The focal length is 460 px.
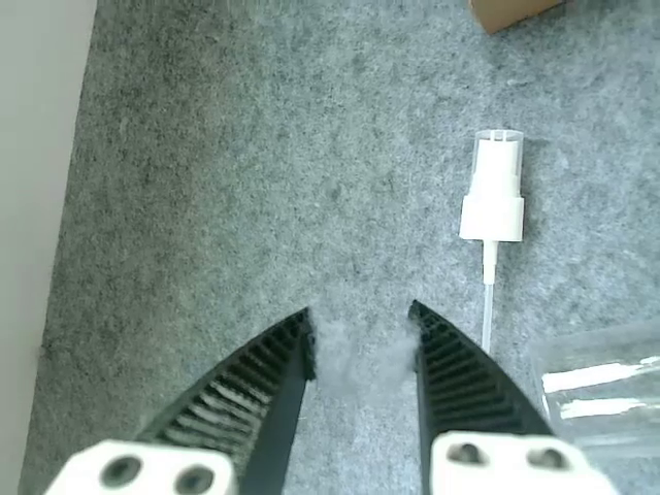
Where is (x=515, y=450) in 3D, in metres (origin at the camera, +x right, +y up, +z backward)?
(0.030, -0.033, -0.075)

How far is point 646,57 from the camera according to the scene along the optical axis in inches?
6.46

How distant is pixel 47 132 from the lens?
0.931 feet

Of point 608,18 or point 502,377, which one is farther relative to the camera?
point 608,18

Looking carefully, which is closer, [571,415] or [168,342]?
[571,415]

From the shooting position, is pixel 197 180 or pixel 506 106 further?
pixel 197 180

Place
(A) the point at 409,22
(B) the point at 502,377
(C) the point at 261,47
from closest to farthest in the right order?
(B) the point at 502,377 → (A) the point at 409,22 → (C) the point at 261,47

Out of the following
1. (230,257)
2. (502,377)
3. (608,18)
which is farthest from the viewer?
(230,257)

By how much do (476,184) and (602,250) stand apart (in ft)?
0.173

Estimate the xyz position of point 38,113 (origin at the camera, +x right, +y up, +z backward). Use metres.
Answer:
(-0.171, 0.078, -0.275)

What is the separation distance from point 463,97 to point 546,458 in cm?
15.2

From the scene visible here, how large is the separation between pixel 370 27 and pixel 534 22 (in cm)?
6.7

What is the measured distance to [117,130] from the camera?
27.6 cm

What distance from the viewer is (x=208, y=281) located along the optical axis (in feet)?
0.847

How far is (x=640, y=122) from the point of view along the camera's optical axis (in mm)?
167

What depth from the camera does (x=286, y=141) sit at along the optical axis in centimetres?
22.9

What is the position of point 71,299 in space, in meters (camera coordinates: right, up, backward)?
(-0.170, -0.035, -0.309)

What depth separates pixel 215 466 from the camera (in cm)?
7.3

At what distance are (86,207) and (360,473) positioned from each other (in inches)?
8.88

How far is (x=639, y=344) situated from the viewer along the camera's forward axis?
17.3 centimetres

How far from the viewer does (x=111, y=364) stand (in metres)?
0.298

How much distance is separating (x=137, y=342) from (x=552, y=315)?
0.231 metres

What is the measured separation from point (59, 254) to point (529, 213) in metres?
0.287
